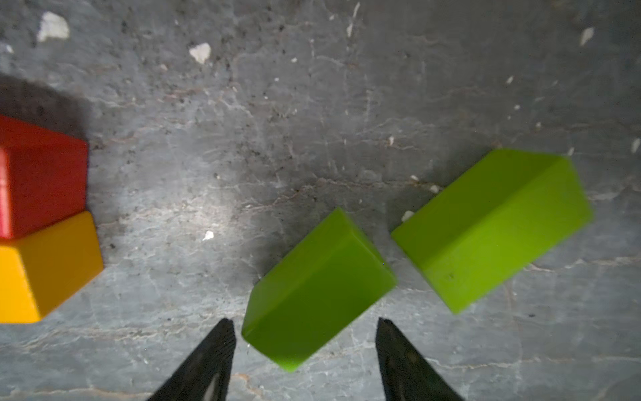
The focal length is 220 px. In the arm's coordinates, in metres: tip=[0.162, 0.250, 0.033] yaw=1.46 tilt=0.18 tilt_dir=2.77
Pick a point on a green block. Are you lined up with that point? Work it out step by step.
Green block: at (515, 205)
Spot straight below the gripper: (311, 329)
Gap right in the picture: about 0.073 m
Gap up in the picture: about 0.051 m
Picture right, in the arm's axes = (cos(yaw), sin(yaw)) = (cos(1.46), sin(1.46)) = (0.111, 0.994)
Picture up, in the arm's axes = (-sin(yaw), cos(yaw)) = (-0.994, 0.111)
Move = gap right * picture right + gap up * picture up = 0.073 * (0.111, 0.994) + 0.051 * (-0.994, 0.111) = (-0.043, 0.078) m
Target = tip + move = (0.162, 0.250) + (-0.043, 0.078) = (0.119, 0.328) m
Length of the move = sqrt((-0.043)^2 + 0.078^2) = 0.089 m
Lined up (within 0.02 m)? 0.089 >= 0.02, so no
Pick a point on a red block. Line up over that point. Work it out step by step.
Red block: at (43, 157)
Spot straight below the gripper: (311, 329)
Gap right in the picture: about -0.093 m
Gap up in the picture: about 0.066 m
Picture right, in the arm's axes = (cos(yaw), sin(yaw)) = (cos(1.46), sin(1.46)) = (0.111, 0.994)
Picture up, in the arm's axes = (-sin(yaw), cos(yaw)) = (-0.994, 0.111)
Move = gap right * picture right + gap up * picture up = -0.093 * (0.111, 0.994) + 0.066 * (-0.994, 0.111) = (-0.076, -0.085) m
Target = tip + move = (0.162, 0.250) + (-0.076, -0.085) = (0.086, 0.165) m
Length of the move = sqrt((-0.076)^2 + (-0.085)^2) = 0.114 m
Already lined up (within 0.02 m)? 0.114 >= 0.02, so no
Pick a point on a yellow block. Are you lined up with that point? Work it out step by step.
Yellow block: at (50, 262)
Spot straight below the gripper: (311, 329)
Gap right in the picture: about -0.099 m
Gap up in the picture: about 0.030 m
Picture right, in the arm's axes = (cos(yaw), sin(yaw)) = (cos(1.46), sin(1.46)) = (0.111, 0.994)
Picture up, in the arm's axes = (-sin(yaw), cos(yaw)) = (-0.994, 0.111)
Move = gap right * picture right + gap up * picture up = -0.099 * (0.111, 0.994) + 0.030 * (-0.994, 0.111) = (-0.041, -0.095) m
Target = tip + move = (0.162, 0.250) + (-0.041, -0.095) = (0.121, 0.155) m
Length of the move = sqrt((-0.041)^2 + (-0.095)^2) = 0.103 m
Lined up (within 0.02 m)? 0.103 >= 0.02, so no
